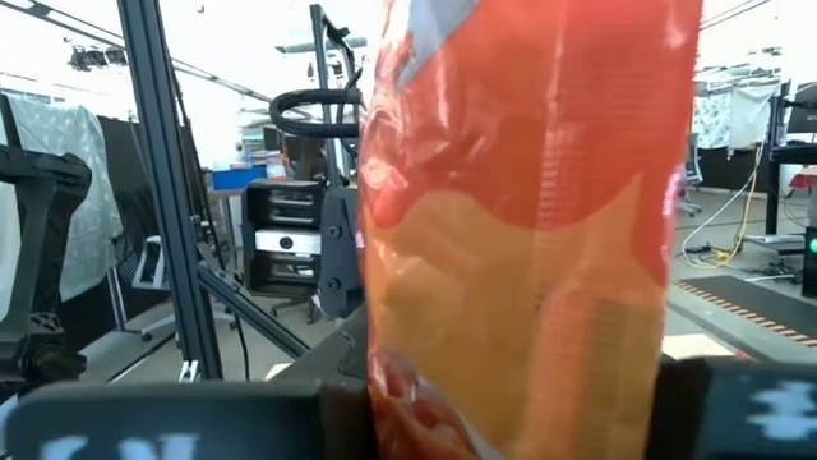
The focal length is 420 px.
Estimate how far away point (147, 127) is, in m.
0.486
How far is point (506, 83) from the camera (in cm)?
5.5
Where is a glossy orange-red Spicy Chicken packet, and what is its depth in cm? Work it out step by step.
Pixel: (526, 128)
Edge pixels: (363, 230), (670, 230)
Size in the image = 670 - 363 = 307 px
Real size ≈ 4.3 cm
Depth = focal length · real size / size in the image = 420 · 4.3 / 307 = 5.9 cm
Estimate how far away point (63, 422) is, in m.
0.037
